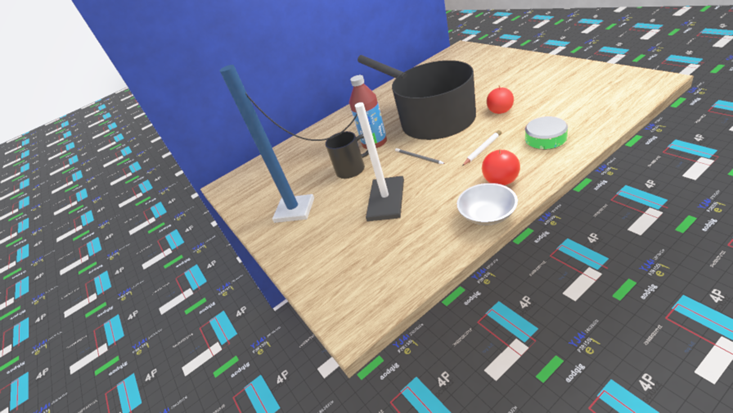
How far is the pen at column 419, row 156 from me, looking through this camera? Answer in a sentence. It's roughly 38 inches from the lens.
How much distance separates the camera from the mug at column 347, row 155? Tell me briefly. 37 inches from the camera.
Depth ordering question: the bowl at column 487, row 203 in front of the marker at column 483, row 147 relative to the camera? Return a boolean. True
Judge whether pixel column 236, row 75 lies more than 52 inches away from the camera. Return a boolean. False
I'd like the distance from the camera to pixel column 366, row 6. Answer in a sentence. The depth is 50 inches.
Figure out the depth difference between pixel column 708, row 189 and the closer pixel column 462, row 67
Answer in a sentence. Pixel column 708, row 189 is 16 inches farther back.
